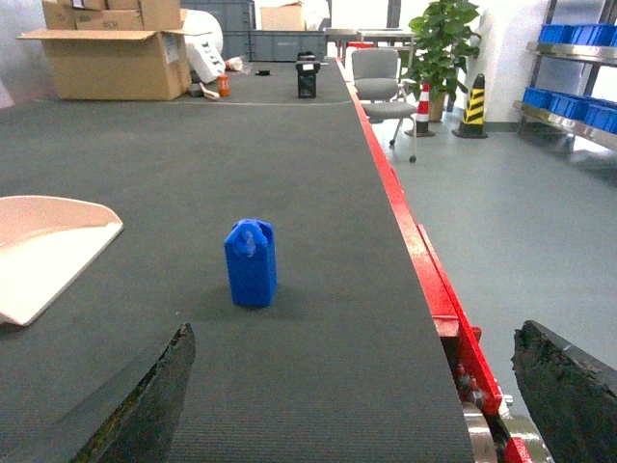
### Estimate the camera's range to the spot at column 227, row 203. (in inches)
Roughly 28.0in.

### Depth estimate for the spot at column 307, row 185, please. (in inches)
Maybe 30.9in.

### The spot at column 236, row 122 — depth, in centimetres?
It's about 123.7cm away.

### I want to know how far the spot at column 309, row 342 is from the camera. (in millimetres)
About 401mm.

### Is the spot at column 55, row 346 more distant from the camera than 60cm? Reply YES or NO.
NO

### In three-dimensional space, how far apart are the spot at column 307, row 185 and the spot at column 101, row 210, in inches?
The distance is about 14.6in.

